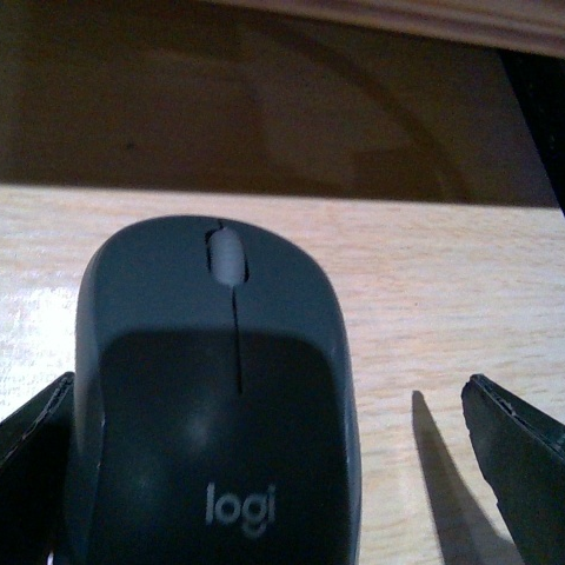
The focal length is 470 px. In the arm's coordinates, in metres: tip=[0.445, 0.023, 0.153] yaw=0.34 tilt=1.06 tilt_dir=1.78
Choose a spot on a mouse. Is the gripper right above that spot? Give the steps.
Mouse: pixel (212, 412)
Going straight down, the gripper lands at: (266, 393)
Offset right in the image ≈ -0.016 m
Offset up in the image ≈ -0.010 m
Image right, in the arm's axes = (cos(yaw), sin(yaw)) = (cos(0.34), sin(0.34)) = (0.943, 0.333)
Image up, in the arm's axes = (-sin(yaw), cos(yaw)) = (-0.333, 0.943)
Move = offset right × image right + offset up × image up = -0.016 × (0.943, 0.333) + (-0.010) × (-0.333, 0.943) = (-0.012, -0.015) m
New position = tip + move = (0.445, 0.023) + (-0.012, -0.015) = (0.433, 0.008) m
Distance to move = √((-0.012)² + (-0.015)²) = 0.019 m
Lined up (within 0.02 m)? 0.019 < 0.02, so yes
